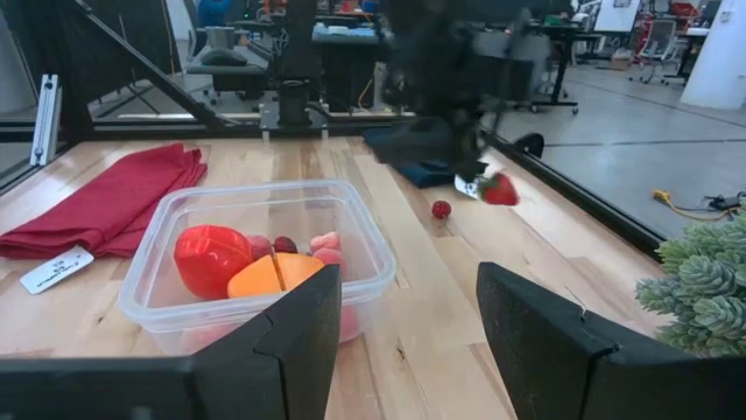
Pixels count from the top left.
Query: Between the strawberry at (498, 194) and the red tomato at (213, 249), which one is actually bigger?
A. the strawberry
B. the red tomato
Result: B. the red tomato
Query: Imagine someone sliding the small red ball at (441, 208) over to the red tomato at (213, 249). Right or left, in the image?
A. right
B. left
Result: B. left
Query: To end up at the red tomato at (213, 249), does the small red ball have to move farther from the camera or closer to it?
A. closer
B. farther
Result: A. closer
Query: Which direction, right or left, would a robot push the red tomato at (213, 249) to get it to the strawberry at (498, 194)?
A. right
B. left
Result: A. right
